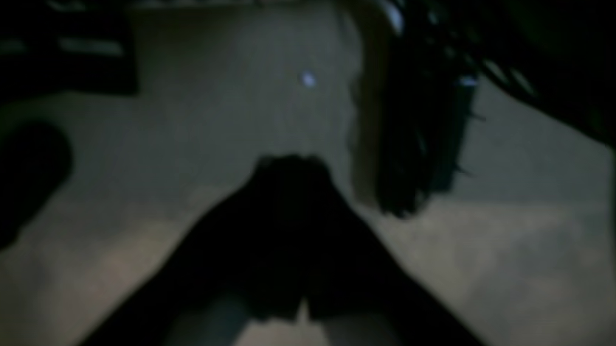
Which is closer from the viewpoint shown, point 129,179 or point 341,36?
point 341,36

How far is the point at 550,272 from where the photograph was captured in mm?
765

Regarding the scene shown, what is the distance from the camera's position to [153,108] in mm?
617

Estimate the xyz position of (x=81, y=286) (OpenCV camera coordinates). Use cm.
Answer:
(-48.5, 24.1, 80.9)

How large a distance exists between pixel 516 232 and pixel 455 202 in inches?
5.21

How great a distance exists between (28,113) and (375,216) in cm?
59.8

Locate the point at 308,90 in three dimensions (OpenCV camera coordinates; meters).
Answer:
(0.000, -0.119, 0.599)

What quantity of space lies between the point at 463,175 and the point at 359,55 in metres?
0.26

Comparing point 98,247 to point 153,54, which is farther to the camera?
point 98,247

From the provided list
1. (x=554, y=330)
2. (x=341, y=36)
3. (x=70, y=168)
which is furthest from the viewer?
(x=554, y=330)

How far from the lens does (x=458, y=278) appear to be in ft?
2.55

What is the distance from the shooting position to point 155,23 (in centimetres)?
55.8

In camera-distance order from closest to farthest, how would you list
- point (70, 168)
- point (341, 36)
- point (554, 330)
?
point (341, 36), point (70, 168), point (554, 330)

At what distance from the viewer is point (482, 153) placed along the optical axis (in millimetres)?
650

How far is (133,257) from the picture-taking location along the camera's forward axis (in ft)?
2.51

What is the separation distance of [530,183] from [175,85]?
1.912ft

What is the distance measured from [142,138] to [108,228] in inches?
8.45

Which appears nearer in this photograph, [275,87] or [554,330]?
[275,87]

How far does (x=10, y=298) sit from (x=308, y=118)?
79.4 cm

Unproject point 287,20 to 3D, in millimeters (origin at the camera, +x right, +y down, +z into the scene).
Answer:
(-29, -203, 553)

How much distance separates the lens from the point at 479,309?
31.98 inches

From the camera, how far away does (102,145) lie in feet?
2.13

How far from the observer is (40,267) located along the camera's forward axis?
787mm
